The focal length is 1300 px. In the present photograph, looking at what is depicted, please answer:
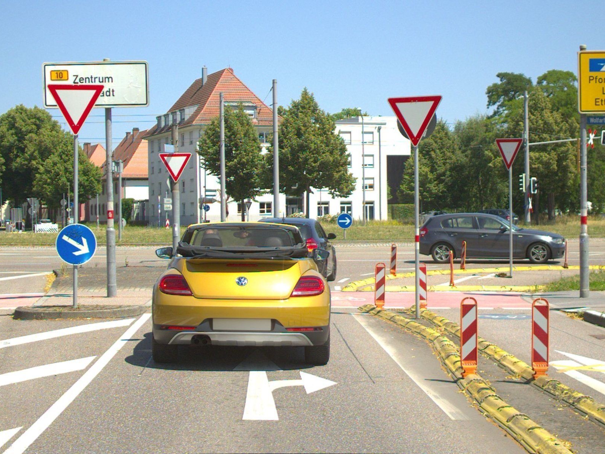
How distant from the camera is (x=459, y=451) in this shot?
8.43m

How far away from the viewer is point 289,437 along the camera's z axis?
29.2ft

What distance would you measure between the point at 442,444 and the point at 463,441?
0.19 m

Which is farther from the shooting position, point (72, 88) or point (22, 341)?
point (72, 88)

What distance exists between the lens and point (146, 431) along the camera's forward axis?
9.10m

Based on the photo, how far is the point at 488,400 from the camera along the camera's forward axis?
10.6m

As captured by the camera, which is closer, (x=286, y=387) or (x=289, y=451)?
(x=289, y=451)

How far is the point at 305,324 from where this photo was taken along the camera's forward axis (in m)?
12.3

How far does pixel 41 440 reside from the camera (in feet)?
28.7

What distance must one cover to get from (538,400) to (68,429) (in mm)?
4081

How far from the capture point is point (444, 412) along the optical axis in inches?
402

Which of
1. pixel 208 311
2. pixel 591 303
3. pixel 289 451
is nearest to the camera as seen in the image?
pixel 289 451

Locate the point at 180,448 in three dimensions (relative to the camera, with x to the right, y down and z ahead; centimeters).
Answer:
(-79, 143, 839)

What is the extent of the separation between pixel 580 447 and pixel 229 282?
458cm

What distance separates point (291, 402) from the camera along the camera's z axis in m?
10.6

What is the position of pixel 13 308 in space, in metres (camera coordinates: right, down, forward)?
(-4.73, 1.33, 21.15)

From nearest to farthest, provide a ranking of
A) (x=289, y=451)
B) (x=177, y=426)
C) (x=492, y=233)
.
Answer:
1. (x=289, y=451)
2. (x=177, y=426)
3. (x=492, y=233)

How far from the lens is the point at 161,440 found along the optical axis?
343 inches

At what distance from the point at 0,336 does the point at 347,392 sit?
6381mm

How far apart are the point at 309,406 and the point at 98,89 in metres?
9.48

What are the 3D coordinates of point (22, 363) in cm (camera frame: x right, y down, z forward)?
(-286, 138, 1321)

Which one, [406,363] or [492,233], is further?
[492,233]

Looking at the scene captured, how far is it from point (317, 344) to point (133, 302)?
9579mm
